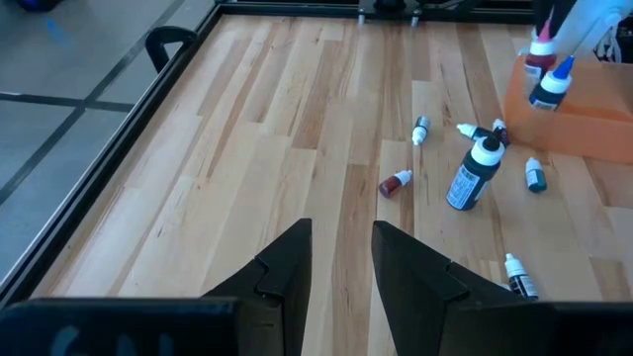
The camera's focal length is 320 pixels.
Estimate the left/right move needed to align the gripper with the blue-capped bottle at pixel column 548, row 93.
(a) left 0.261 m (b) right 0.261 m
b
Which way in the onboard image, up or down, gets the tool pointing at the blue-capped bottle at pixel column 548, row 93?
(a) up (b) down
a
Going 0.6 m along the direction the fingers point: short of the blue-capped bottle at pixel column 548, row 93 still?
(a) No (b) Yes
a
